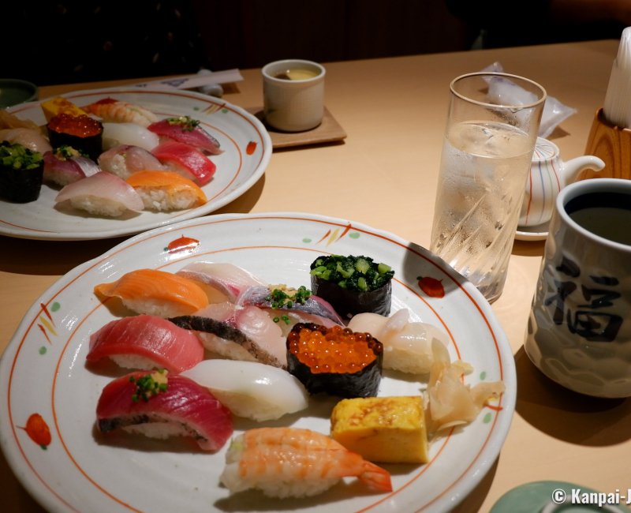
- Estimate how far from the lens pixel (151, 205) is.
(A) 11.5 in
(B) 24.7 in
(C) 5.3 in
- (B)
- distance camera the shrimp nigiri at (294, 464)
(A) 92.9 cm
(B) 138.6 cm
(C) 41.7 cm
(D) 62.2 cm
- (C)
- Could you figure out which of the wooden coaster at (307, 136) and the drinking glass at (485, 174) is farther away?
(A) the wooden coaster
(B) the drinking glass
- (A)
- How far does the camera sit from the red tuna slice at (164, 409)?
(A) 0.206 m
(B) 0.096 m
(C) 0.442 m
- (C)
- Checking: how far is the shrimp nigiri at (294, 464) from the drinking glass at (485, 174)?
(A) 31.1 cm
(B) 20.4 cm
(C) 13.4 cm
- (B)
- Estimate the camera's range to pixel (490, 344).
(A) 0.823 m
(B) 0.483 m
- (B)
